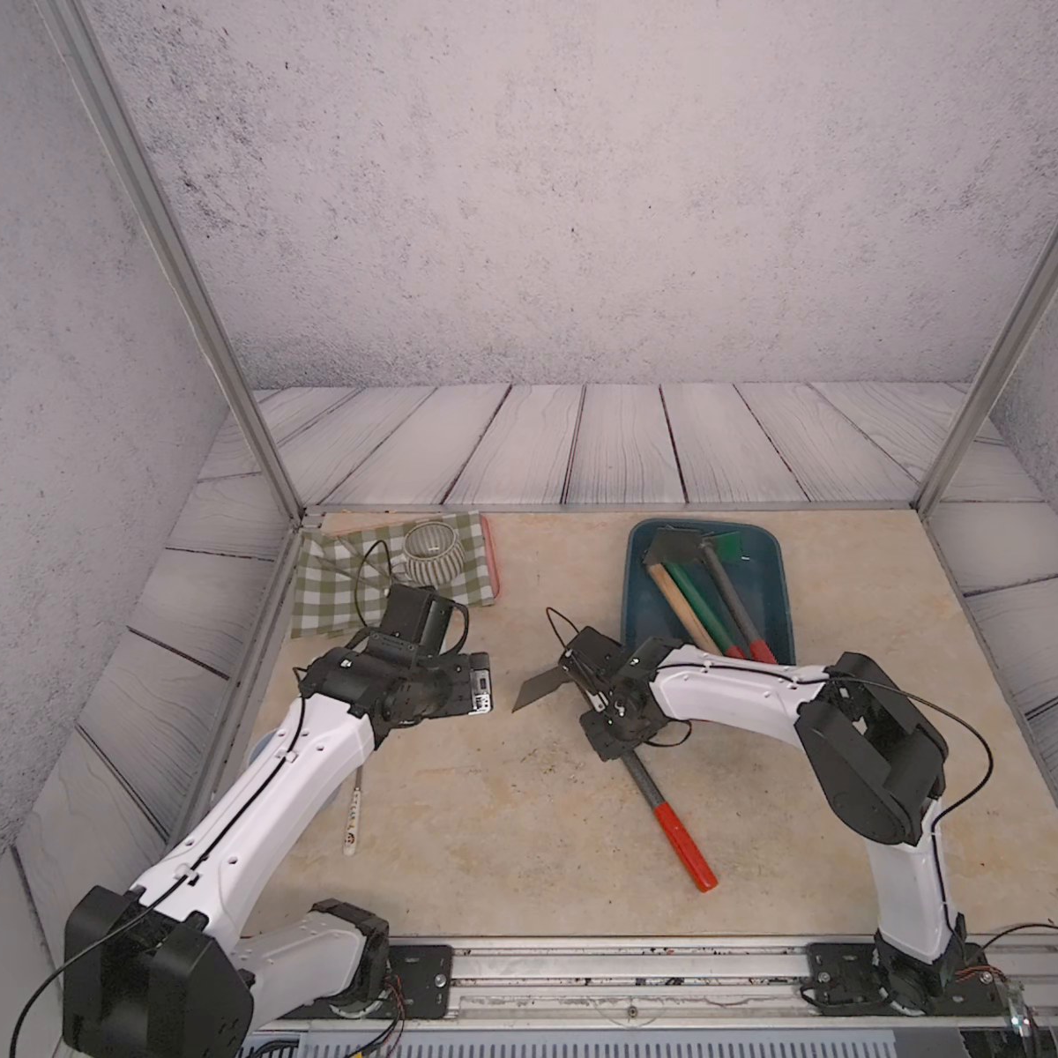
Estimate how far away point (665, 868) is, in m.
0.83
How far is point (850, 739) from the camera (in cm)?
51.2
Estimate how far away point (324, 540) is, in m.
1.16
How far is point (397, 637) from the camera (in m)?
0.62
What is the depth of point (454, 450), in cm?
118.0
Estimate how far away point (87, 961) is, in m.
0.40
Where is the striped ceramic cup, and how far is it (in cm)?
(434, 555), 106.2 cm
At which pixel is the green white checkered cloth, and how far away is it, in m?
(344, 572), 1.126 m
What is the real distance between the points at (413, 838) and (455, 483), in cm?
62.5
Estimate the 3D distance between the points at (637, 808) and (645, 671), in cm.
29.5
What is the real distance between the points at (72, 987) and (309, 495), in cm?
95.5
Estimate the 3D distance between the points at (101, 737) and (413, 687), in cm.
44.5
